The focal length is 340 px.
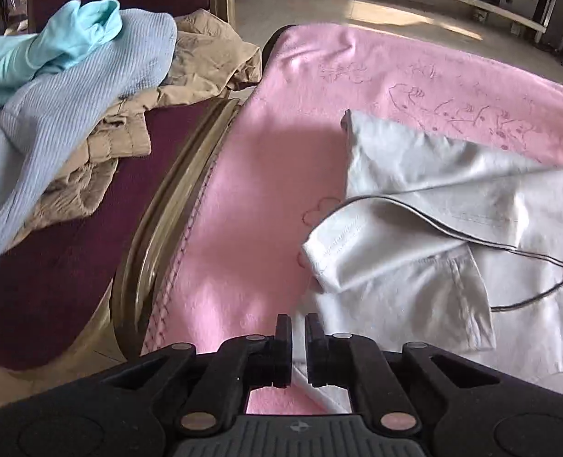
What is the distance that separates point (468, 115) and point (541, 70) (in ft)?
5.929

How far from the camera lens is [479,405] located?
5.6 centimetres

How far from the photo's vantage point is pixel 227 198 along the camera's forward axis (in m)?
0.273

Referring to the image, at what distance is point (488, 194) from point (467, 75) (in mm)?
280

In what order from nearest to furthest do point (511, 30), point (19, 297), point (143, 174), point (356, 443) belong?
point (356, 443) < point (19, 297) < point (143, 174) < point (511, 30)

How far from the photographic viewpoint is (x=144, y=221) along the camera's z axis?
0.774 ft

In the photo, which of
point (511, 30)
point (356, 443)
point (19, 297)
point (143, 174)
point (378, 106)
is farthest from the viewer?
point (511, 30)

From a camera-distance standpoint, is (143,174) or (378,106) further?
(378,106)

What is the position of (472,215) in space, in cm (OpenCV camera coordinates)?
(15.2, -1.2, 24.3)

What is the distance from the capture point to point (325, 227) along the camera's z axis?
8.64 inches

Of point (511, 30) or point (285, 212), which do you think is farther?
point (511, 30)

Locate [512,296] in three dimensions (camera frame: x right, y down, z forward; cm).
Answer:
(17.0, 4.9, 20.7)

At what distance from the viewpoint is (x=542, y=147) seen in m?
0.329

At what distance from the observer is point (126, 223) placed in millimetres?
221

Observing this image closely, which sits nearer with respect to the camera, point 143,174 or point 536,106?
point 143,174

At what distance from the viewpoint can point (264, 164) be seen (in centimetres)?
29.6

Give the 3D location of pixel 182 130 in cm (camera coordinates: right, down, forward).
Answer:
(-8.8, -8.6, 28.4)

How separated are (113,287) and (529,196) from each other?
0.363 metres

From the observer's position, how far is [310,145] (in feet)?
1.021

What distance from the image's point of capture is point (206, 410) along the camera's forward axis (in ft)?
0.206

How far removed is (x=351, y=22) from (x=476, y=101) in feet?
4.715

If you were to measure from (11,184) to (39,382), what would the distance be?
13.3 centimetres

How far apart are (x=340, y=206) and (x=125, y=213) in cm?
14.9
